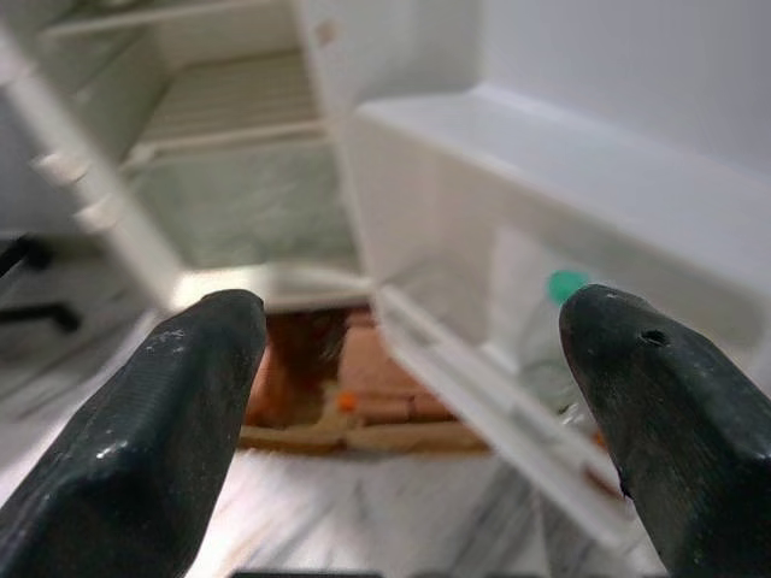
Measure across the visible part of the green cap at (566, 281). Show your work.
Real size ≈ 2.7 cm
Edges: (549, 296), (577, 272)
Apparent size = √((577 − 549)² + (296 − 272)²) = 37 px
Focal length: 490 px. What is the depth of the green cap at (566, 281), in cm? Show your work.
Depth = focal length × real size ÷ apparent size = 490 × 2.7 ÷ 37 = 35.8 cm
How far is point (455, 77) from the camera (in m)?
0.345
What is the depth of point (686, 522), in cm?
6.7
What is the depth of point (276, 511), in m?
0.817
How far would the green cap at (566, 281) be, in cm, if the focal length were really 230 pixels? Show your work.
Depth = focal length × real size ÷ apparent size = 230 × 2.7 ÷ 37 = 16.8 cm
